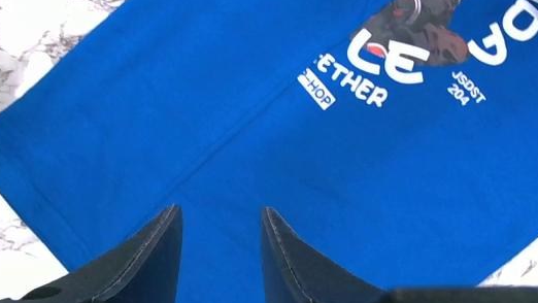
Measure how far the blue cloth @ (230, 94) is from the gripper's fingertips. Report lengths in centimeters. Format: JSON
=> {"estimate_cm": 16.8}
